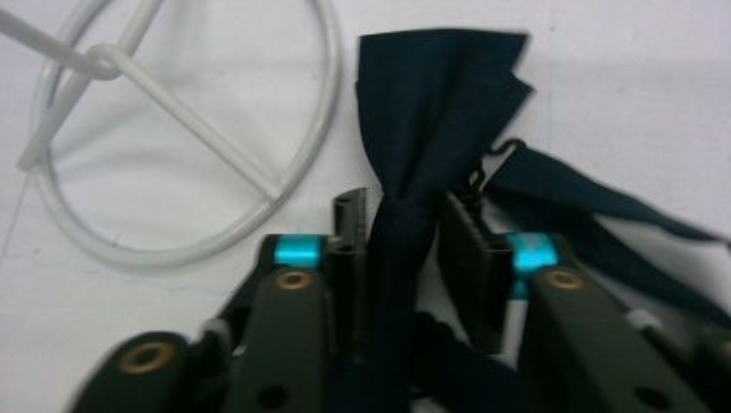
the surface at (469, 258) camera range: 7.8 centimeters
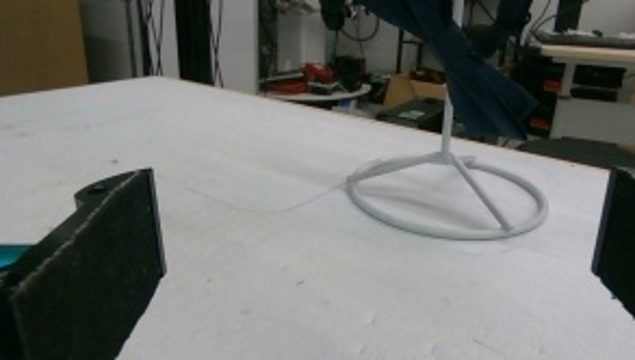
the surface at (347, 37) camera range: 361.4 centimeters
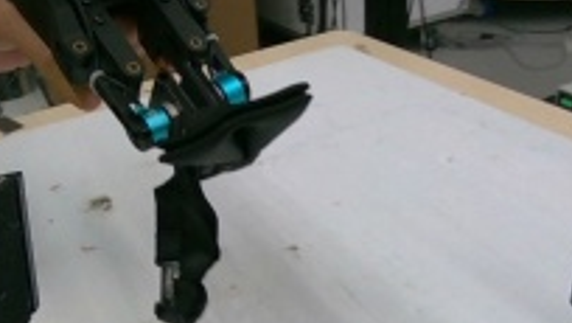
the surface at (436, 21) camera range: 263.6 centimeters
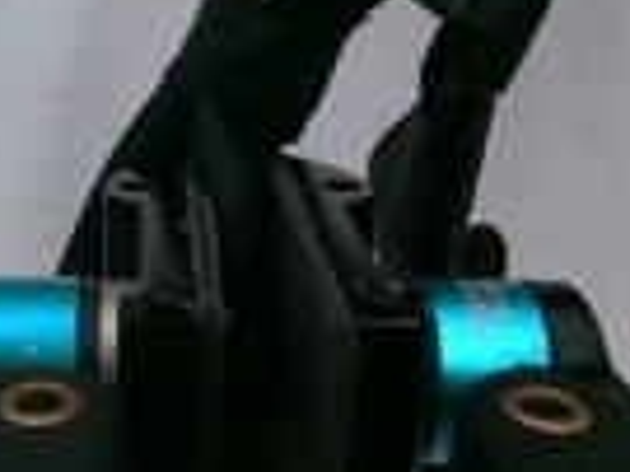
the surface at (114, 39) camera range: 27.6 centimeters
